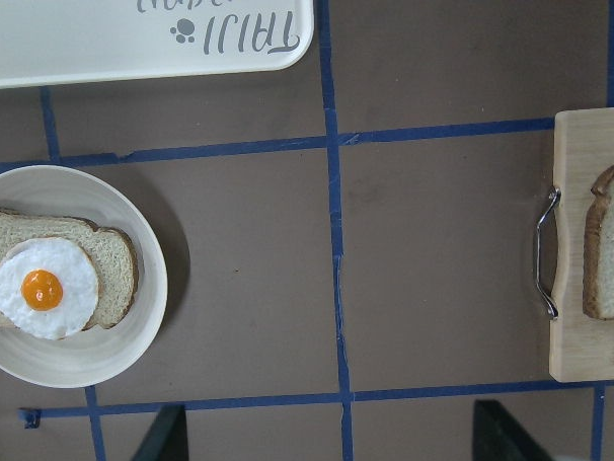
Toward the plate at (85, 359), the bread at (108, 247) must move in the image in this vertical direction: down.
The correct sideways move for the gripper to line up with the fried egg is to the left.
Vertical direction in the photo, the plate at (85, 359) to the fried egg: up.
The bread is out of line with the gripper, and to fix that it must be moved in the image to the right.
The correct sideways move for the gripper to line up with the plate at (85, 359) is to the left.
